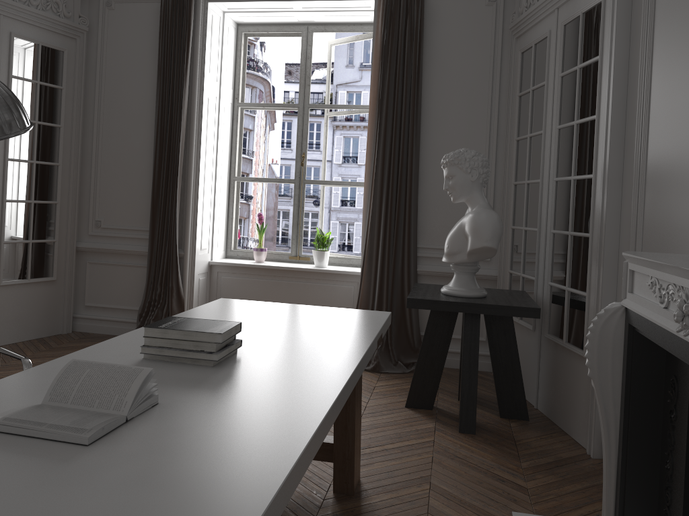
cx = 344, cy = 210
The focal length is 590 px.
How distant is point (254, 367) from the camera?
1.85 metres

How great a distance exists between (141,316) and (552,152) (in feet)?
11.9

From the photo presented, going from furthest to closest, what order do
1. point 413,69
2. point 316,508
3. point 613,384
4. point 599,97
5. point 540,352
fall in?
point 413,69
point 540,352
point 599,97
point 316,508
point 613,384

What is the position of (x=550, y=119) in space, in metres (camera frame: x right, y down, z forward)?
(1.35, -0.59, 3.90)

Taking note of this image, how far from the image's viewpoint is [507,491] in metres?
2.72

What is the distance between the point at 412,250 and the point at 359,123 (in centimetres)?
412

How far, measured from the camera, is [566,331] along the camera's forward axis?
355cm

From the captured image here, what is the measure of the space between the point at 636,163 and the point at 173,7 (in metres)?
3.99

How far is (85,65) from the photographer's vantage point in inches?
215

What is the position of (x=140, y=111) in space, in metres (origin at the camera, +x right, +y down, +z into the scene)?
(-1.84, -0.88, 5.35)

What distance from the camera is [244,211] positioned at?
869 cm

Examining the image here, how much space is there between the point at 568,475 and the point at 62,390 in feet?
8.15

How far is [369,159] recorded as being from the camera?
4861 mm

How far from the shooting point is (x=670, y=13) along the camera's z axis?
2.80m

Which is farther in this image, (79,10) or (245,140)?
(245,140)

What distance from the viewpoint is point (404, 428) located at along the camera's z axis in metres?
3.44

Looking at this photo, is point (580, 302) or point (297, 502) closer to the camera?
point (297, 502)

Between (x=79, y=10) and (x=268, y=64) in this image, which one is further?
(x=268, y=64)

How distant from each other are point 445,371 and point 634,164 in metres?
2.35

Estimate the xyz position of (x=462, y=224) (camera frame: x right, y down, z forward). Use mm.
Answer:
(710, 86, 3575)

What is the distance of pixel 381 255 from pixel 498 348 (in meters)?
1.40

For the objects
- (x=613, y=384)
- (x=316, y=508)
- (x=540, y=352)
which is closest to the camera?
(x=613, y=384)

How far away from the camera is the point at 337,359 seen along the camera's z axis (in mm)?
1999
